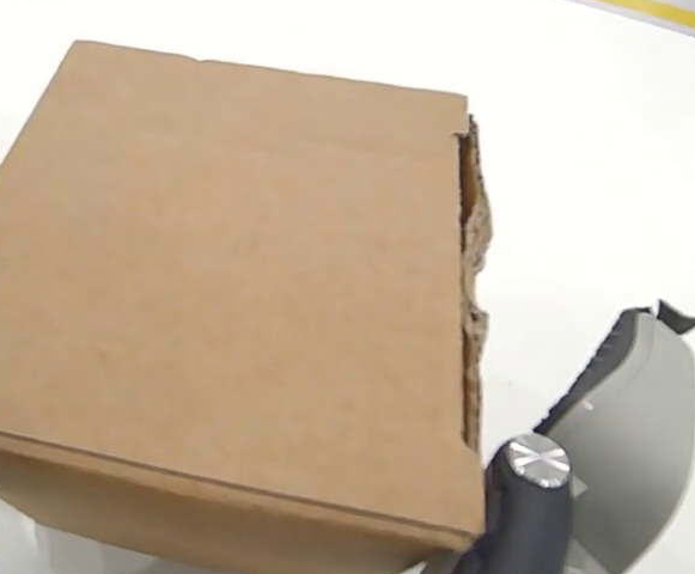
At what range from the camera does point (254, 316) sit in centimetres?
8.3

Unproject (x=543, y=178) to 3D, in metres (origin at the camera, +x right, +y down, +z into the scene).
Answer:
(0.072, -0.040, 0.232)

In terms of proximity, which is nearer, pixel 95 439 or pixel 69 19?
pixel 95 439

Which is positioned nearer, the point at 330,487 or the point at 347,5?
the point at 330,487

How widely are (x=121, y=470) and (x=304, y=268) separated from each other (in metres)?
0.040

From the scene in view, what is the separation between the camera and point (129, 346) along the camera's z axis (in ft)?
0.252

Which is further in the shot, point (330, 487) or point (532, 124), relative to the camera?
point (532, 124)

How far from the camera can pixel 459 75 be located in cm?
26.1

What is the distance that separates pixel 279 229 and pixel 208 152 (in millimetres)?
21

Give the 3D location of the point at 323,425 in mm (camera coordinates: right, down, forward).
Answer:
(-4, 18, 76)

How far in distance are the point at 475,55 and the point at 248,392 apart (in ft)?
0.779

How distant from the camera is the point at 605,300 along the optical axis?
0.668ft

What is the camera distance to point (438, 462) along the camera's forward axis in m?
0.076

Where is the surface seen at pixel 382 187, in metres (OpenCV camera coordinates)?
(0.005, -0.017, 0.101)

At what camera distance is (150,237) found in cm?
8.8

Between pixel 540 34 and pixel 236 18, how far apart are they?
14.4cm

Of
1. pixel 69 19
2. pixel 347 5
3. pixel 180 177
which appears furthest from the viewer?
pixel 347 5

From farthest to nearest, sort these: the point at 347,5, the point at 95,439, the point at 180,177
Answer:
the point at 347,5 > the point at 180,177 > the point at 95,439

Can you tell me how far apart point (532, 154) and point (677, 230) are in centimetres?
5.8

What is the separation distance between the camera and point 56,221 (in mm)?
86

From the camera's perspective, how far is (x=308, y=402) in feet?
0.254

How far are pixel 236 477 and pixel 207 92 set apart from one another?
0.073 m

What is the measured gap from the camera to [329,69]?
25.0cm
